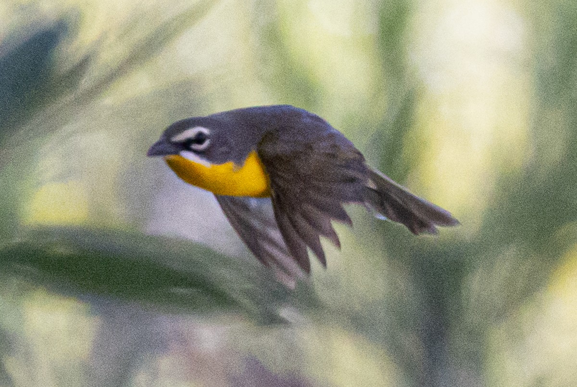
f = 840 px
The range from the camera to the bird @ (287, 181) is 43.3cm.
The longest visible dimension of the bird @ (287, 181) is 16.5cm.
